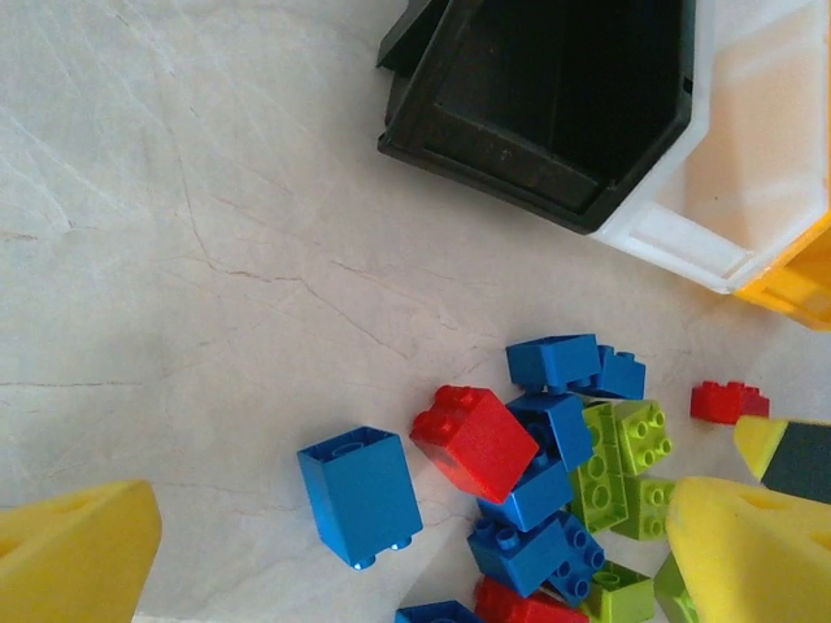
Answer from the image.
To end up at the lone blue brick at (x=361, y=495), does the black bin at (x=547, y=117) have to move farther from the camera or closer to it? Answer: closer
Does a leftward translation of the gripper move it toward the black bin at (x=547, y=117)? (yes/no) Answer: No.
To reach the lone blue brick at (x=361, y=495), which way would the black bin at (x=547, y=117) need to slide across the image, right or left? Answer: left
